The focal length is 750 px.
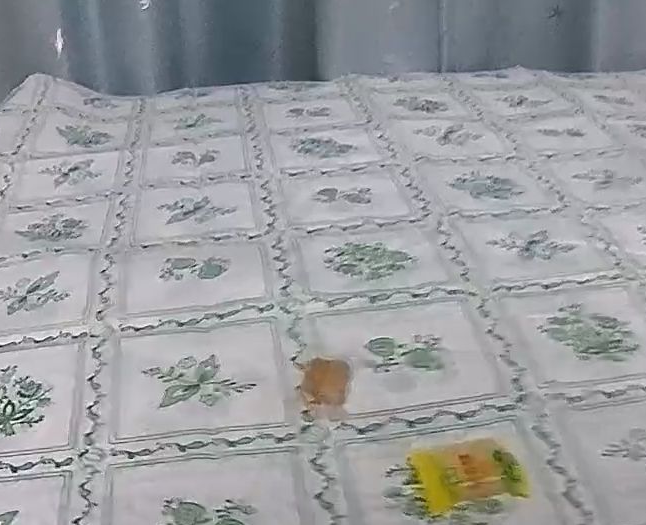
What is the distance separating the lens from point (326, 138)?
0.61 meters

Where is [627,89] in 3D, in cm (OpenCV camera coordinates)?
(32.0, -19.4, 74.0)

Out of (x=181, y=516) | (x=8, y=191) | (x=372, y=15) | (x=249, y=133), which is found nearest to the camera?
(x=181, y=516)

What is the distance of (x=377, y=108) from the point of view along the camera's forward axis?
674 millimetres

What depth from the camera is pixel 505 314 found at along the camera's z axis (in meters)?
0.40

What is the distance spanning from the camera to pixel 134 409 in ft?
1.12

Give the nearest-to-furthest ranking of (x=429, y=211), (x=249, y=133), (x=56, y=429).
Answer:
(x=56, y=429) < (x=429, y=211) < (x=249, y=133)

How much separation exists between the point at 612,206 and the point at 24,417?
0.41 m

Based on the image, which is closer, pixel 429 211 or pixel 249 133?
pixel 429 211

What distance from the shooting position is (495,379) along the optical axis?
35.5 cm

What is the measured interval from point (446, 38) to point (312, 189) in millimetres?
348

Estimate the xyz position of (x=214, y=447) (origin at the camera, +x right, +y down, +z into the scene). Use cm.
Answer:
(-4.8, 8.1, 32.1)

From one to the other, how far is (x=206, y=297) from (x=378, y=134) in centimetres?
26.2

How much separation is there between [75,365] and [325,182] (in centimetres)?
23.9

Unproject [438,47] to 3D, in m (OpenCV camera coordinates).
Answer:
(0.123, -0.236, 0.782)

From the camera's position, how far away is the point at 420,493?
297 mm

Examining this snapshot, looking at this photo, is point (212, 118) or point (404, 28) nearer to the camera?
point (212, 118)

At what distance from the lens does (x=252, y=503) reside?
0.29 metres

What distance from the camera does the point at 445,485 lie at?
0.30 metres

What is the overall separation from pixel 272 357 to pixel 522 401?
0.12 metres

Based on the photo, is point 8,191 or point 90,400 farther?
point 8,191

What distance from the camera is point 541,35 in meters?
0.84

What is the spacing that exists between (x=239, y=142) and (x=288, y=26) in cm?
25.3
